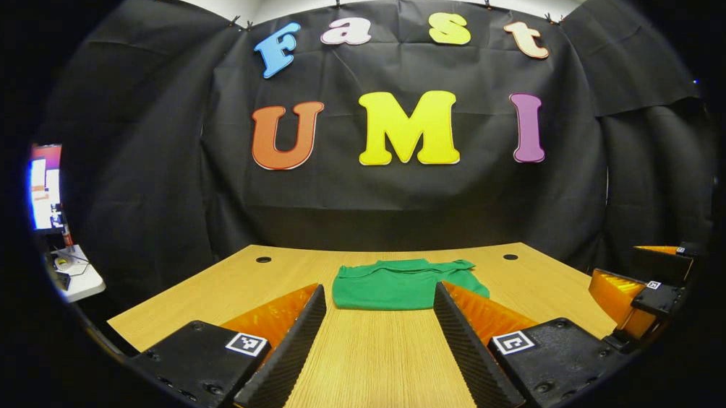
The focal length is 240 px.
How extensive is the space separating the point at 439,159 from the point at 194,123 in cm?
99.5

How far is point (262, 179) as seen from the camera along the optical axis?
808 mm

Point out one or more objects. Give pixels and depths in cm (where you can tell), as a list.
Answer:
- lit screen [45, 186]
- wooden table [372, 361]: 27.4 cm
- green shirt [402, 284]: 53.3 cm

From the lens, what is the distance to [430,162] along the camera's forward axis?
0.711 m

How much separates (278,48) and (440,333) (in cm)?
126.7

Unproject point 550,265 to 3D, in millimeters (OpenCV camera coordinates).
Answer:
(540, 215, 490)

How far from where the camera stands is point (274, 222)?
2.683 ft

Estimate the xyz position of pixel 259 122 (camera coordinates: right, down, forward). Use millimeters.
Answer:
(-419, -362, 808)

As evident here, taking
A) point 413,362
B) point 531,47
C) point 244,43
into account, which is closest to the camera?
point 413,362

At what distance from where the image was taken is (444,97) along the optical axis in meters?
0.686

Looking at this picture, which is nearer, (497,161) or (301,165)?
(497,161)

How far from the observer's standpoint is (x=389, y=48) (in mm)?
714

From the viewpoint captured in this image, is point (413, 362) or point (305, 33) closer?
point (413, 362)

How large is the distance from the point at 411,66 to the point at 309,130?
18.52 inches

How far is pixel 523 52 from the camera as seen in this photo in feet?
1.930

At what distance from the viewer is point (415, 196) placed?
72.4 cm

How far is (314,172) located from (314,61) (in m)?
0.540

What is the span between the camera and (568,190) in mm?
571
